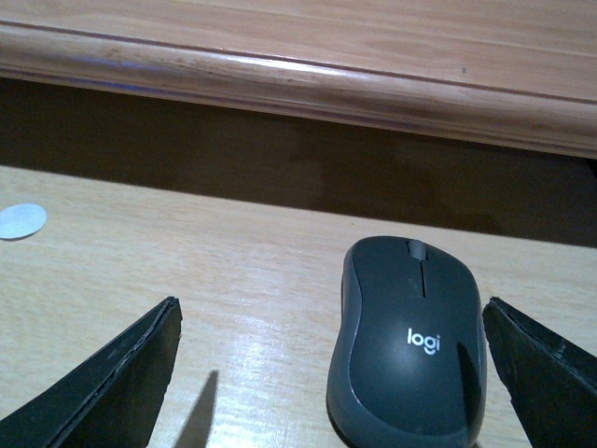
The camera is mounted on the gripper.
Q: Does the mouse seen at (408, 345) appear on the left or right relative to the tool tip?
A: Right
